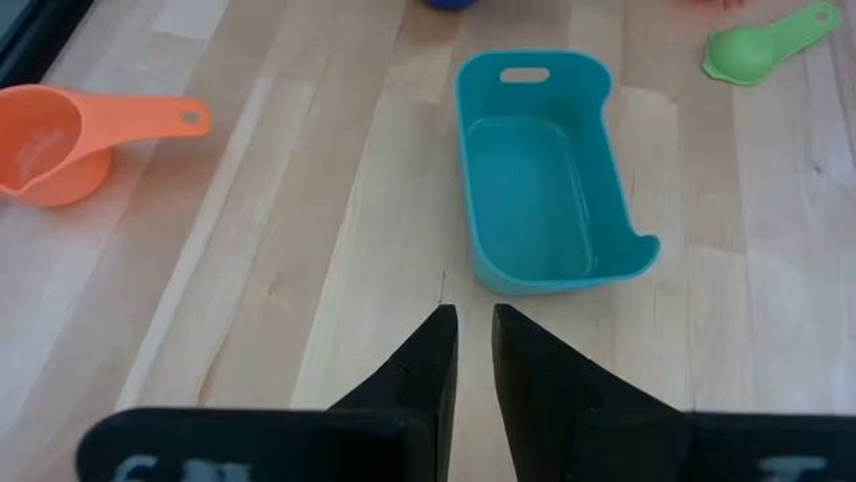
<question>in the frame, does the teal basket at column 557, row 241 sit left or right of the orange cup at column 63, row 126?</question>
<answer>right</answer>
<question>Will moving the gripper forward by 10 cm overshoot the orange cup at column 63, row 126 at the fingertips? (Y/N)</question>
<answer>N</answer>
<question>Should the gripper move down or up in the image to stay away from the orange cup at column 63, row 126?</question>
<answer>down</answer>
